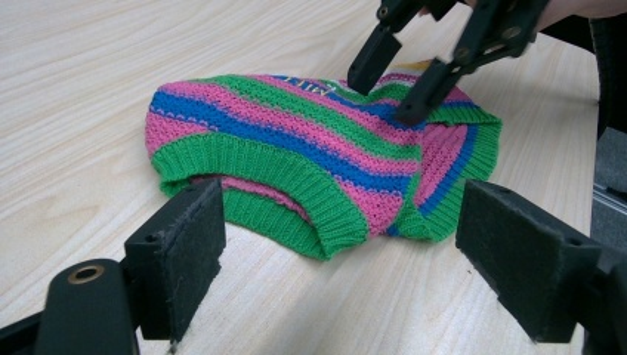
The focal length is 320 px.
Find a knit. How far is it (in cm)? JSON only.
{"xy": [340, 176], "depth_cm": 17.9}
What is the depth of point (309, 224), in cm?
17.4
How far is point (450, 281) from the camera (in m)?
0.17
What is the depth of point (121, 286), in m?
0.06
